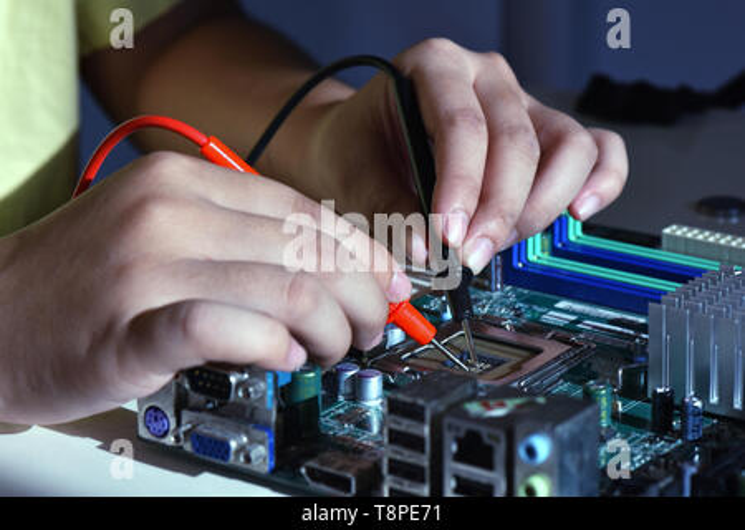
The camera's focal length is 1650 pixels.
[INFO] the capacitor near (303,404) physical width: 1cm
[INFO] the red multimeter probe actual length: 15cm
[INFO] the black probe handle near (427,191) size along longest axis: 9cm
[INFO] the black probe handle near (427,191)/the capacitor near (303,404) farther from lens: the black probe handle
